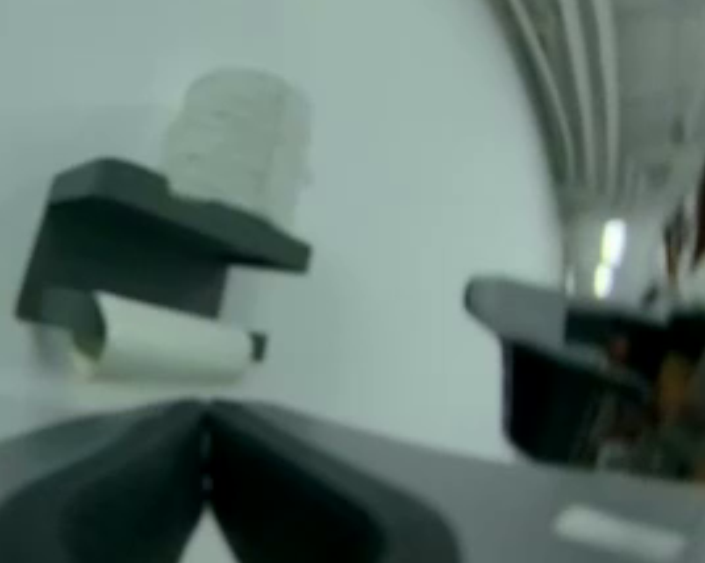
<question>Please tell me the depth of the thin roll near (167,351) as seen from the camera. No need to be exact. Say it as you would aloud.</question>
<answer>two hundred six millimetres</answer>
<question>Which is closer to where the photo was taken from, the full roll near (240,140) or the spot at pixel (182,74)?</question>
<answer>the full roll near (240,140)</answer>
<question>Could you check if the shelf near (140,245) is closer to the camera than 580 millimetres?</question>
<answer>yes</answer>
<question>Which of the two, the spot at pixel (259,103) or the spot at pixel (306,27), is further from the camera?</question>
<answer>the spot at pixel (306,27)</answer>
<question>Who is nearer to the camera, the spot at pixel (1,219) or the spot at pixel (311,80)?</question>
<answer>the spot at pixel (1,219)</answer>
<question>Is it the case that the spot at pixel (514,224) lies farther from the camera than the spot at pixel (532,324)?</question>
<answer>yes</answer>
<question>Find the real distance, not the image one, between the spot at pixel (1,219) and the full roll near (240,140). No need to be exact. Say it as you would aloud.</question>
<answer>one hundred sixty-two millimetres</answer>
